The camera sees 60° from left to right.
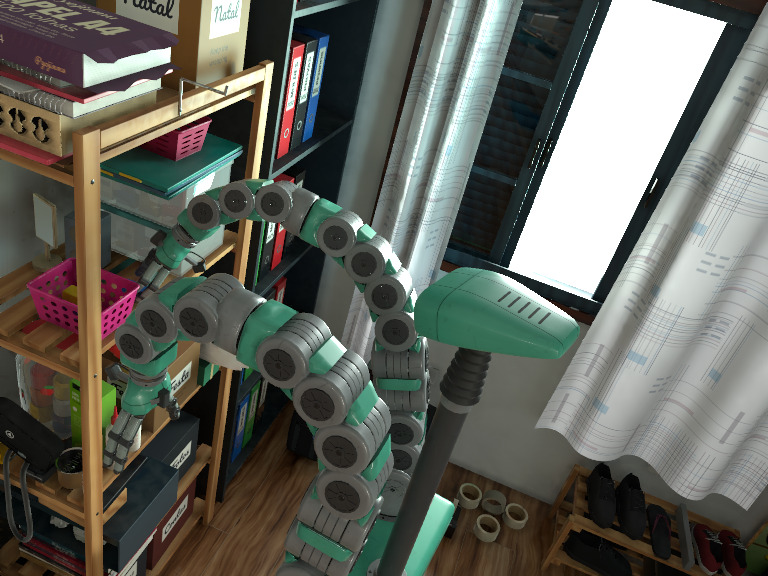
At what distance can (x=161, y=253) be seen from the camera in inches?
53.55

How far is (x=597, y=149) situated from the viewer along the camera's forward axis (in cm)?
353.6

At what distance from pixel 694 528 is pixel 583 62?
5.656 feet

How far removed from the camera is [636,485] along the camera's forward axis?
2504 millimetres

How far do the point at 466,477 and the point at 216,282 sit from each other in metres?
2.131

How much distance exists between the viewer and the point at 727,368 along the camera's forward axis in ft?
7.141

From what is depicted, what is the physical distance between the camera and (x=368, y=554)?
4.669 feet

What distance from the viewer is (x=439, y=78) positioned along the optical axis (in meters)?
1.989

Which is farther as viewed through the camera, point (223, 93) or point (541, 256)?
point (541, 256)

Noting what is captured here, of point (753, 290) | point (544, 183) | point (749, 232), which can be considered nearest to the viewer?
point (749, 232)

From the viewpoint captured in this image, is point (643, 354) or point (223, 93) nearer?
point (223, 93)

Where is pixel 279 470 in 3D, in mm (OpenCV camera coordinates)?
(-418, 730, 2640)

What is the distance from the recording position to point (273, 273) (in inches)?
83.82

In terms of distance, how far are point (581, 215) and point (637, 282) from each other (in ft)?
5.338

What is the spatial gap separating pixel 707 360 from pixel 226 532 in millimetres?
1778

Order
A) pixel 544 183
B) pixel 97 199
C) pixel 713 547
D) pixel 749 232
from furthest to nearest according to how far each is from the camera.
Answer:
pixel 544 183 > pixel 713 547 > pixel 749 232 > pixel 97 199

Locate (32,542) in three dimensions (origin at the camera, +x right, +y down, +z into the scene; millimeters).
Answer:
(-913, 661, 1712)

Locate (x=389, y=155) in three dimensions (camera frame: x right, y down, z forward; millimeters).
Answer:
(19, -461, 2296)

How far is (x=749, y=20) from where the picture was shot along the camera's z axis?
5.892ft

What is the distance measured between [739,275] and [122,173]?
5.911 ft

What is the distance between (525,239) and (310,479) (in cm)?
199.8

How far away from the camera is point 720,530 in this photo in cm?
249.9

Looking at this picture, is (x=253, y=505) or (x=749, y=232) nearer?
(x=749, y=232)
